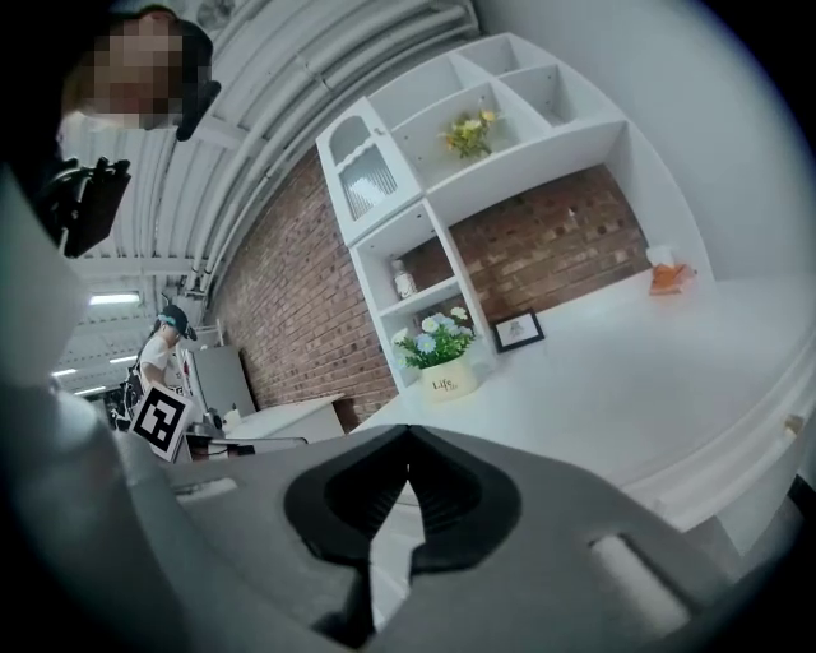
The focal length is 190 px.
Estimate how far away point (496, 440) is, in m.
0.20
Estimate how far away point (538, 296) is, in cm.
64.9
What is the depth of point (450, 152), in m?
0.58
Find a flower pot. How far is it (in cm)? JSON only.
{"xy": [446, 381], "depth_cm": 38.0}
